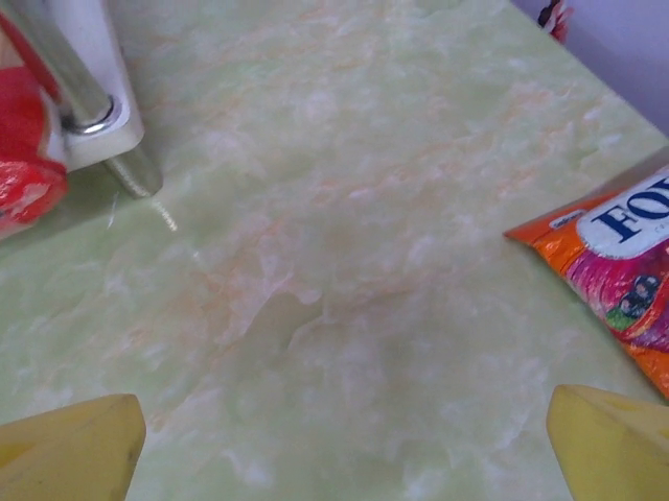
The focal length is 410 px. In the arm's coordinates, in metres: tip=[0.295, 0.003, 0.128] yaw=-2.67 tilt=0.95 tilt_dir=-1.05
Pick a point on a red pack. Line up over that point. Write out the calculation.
Red pack: pixel (26, 146)
Spot straight below the gripper: (363, 446)
Gap right in the image ≈ -0.143 m
Gap up in the image ≈ 0.119 m
Image right, in the arm's axes = (cos(yaw), sin(yaw)) = (cos(-2.67), sin(-2.67)) = (-0.891, -0.454)
Image up, in the arm's axes = (-sin(yaw), cos(yaw)) = (0.454, -0.891)
Move = gap right × image right + gap up × image up = -0.143 × (-0.891, -0.454) + 0.119 × (0.454, -0.891) = (0.181, -0.041) m
Target = tip + move = (0.295, 0.003) + (0.181, -0.041) = (0.476, -0.038) m
Length of the move = √(0.181² + (-0.041)²) = 0.186 m
Lined up before moving (within 0.02 m)? 0.186 ≥ 0.02, so no
